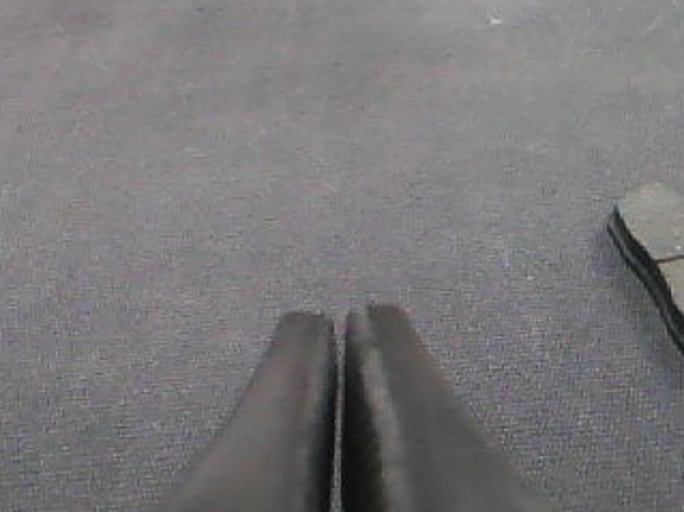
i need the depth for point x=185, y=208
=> 46.2 cm
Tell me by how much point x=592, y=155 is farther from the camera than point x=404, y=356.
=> 34.9 cm
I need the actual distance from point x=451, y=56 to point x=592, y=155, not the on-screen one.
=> 12.7 cm
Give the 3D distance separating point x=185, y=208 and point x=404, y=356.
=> 36.2 cm
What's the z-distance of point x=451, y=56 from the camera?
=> 55.6 cm
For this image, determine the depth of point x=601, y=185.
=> 43.8 cm
